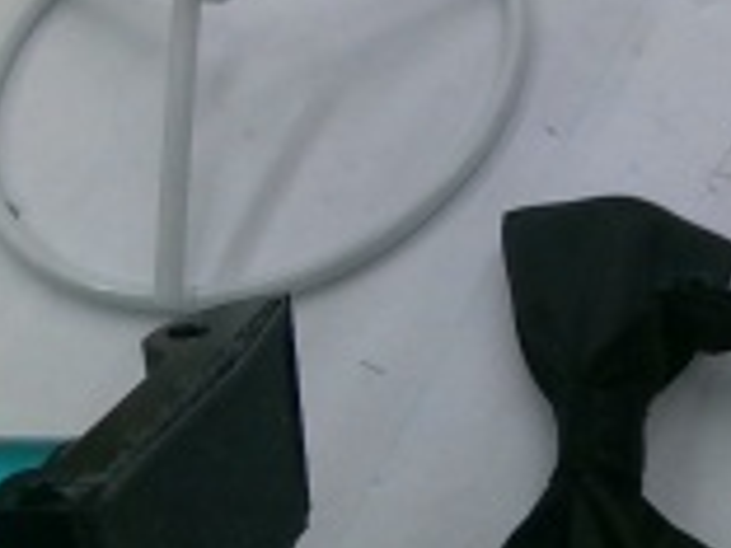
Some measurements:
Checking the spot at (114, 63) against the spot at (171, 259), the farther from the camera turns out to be the spot at (114, 63).
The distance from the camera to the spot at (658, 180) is 20.8 cm.
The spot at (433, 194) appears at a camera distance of 21.9 cm.
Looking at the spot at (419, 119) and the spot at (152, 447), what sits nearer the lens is the spot at (152, 447).
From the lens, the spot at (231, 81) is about 25.7 cm away.
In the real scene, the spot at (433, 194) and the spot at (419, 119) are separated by 2.4 cm, point to point.
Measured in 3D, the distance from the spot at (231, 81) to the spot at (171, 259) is 5.5 cm.
